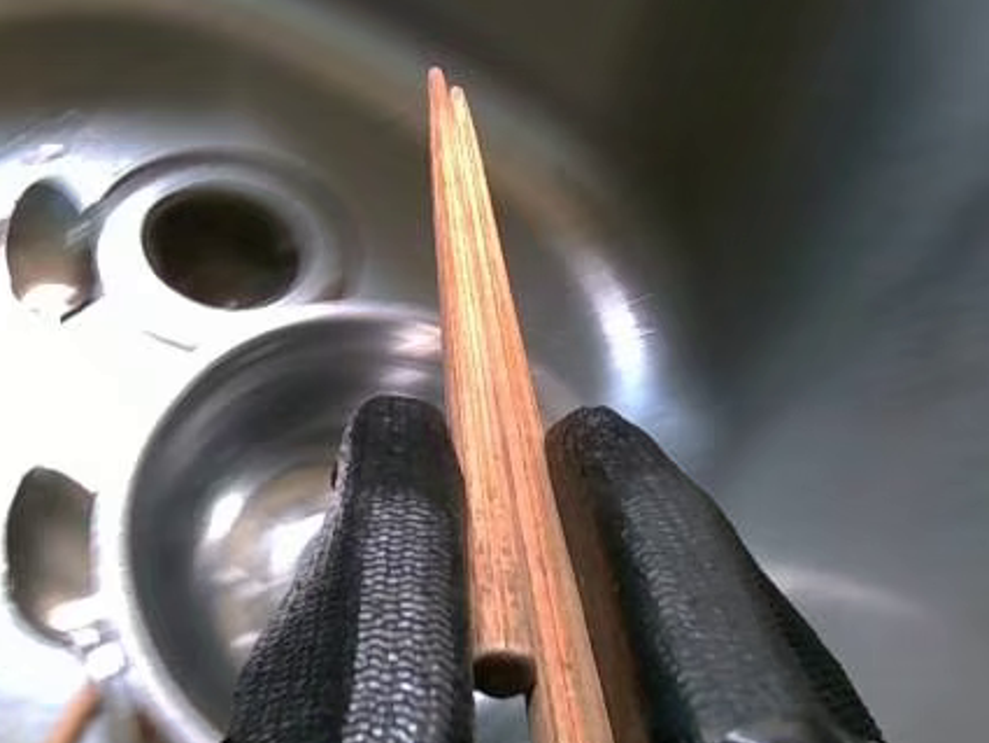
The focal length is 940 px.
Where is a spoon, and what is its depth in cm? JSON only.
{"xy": [47, 250], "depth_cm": 36.3}
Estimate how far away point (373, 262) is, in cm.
39.2
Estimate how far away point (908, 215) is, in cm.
23.7
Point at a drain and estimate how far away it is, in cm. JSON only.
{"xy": [222, 250], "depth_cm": 38.7}
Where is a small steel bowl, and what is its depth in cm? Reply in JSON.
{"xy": [212, 508], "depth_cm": 29.4}
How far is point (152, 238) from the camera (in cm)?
38.1
